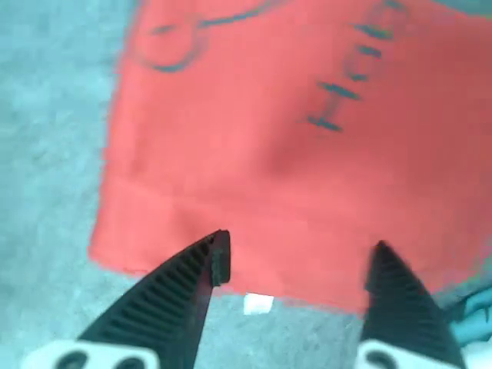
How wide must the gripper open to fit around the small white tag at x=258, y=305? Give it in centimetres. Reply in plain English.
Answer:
Measured across, the small white tag at x=258, y=305 comes to 1.6 centimetres.
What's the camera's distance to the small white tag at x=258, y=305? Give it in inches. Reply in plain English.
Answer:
In this image, the depth of the small white tag at x=258, y=305 is roughly 8.0 inches.
